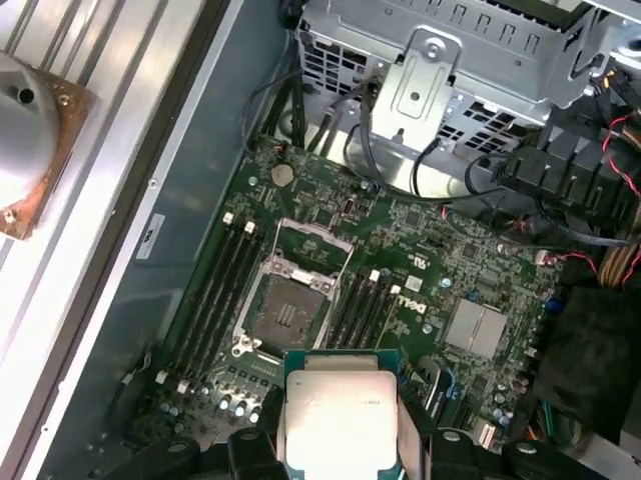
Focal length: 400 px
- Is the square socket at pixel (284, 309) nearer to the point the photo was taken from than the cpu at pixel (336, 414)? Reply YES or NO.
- NO
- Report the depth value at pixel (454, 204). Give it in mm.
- approximately 368 mm
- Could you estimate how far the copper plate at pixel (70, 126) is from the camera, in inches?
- approximately 14.7 in
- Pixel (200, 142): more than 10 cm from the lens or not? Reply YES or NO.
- YES
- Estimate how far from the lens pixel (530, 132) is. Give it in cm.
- approximately 29.6 cm
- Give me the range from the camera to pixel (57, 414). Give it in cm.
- approximately 20.2 cm
